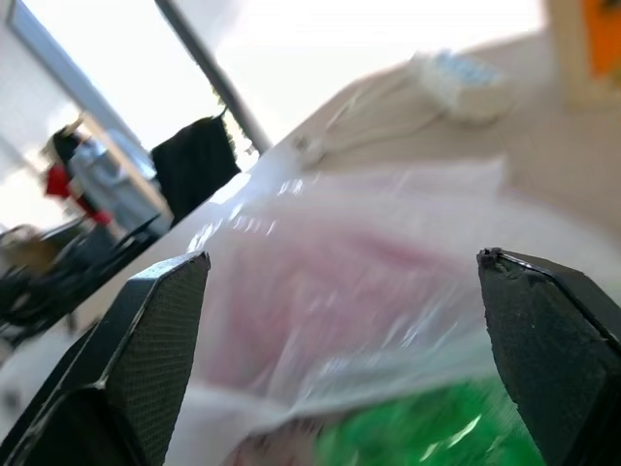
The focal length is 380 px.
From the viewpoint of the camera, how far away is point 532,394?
7.5 cm

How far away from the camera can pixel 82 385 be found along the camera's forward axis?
2.18 inches

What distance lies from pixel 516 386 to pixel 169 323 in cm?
7.4

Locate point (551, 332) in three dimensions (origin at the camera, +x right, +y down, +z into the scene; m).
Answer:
(0.044, 0.018, 0.068)

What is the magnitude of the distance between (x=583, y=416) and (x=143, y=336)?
74 millimetres

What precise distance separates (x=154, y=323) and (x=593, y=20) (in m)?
0.342

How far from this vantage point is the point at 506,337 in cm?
8.5

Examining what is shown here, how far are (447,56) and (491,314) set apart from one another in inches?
16.83

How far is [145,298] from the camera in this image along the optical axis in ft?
0.225

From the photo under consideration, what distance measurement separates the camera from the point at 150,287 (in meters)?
0.072

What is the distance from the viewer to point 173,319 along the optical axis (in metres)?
0.077

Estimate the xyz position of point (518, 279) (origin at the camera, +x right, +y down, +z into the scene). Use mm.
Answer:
(46, 10, 81)

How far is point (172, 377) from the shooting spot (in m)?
0.076

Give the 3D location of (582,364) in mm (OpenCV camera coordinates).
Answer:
(45, 21, 61)

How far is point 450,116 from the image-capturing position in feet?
1.399

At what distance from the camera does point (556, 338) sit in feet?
0.219

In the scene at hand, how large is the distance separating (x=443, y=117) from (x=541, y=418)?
415 mm
